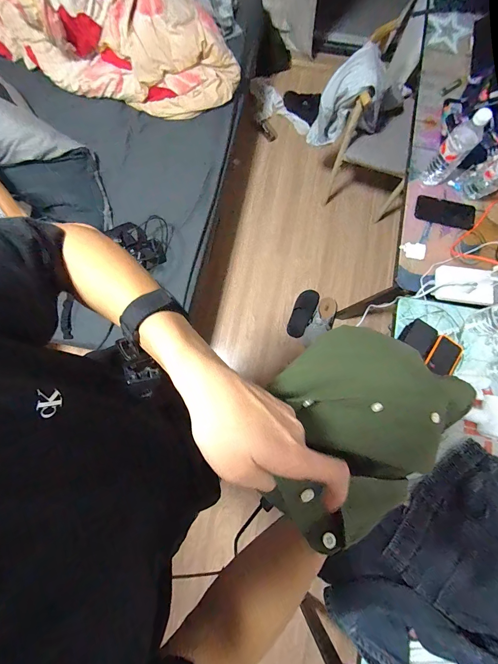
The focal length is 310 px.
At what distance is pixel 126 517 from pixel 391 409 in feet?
1.00

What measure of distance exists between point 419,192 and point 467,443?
2.256 feet

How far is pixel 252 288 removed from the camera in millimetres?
1592

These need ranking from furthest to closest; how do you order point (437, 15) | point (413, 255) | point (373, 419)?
1. point (437, 15)
2. point (413, 255)
3. point (373, 419)

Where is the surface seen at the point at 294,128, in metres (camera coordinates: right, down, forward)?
(0.252, -1.125, 1.673)

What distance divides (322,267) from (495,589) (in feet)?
4.03

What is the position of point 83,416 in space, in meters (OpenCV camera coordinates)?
(-0.146, 0.073, 0.274)

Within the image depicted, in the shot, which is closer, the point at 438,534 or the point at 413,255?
the point at 438,534

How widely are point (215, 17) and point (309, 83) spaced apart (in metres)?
0.76

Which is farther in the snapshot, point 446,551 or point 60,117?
point 60,117

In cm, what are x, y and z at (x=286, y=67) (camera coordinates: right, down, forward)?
(21.5, -152.0, 172.7)

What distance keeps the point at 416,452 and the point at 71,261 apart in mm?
413

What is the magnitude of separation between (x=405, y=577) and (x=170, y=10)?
183.8 centimetres

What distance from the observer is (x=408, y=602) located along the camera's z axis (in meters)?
0.68

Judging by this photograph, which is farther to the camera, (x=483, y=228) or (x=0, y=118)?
(x=0, y=118)

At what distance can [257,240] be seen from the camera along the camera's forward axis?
166.6 cm

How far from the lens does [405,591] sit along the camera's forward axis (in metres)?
0.68

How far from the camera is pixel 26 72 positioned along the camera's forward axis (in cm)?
126.9

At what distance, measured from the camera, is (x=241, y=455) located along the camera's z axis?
0.763 feet

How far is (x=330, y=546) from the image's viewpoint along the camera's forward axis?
28.1 cm

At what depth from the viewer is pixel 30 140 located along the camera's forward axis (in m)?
1.07

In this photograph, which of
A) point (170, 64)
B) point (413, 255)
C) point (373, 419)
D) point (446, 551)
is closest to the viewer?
point (373, 419)

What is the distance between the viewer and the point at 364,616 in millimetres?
700
